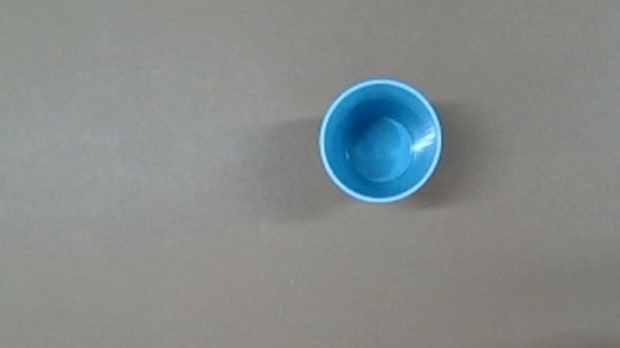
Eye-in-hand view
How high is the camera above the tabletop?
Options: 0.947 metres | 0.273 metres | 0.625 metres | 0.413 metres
0.625 metres
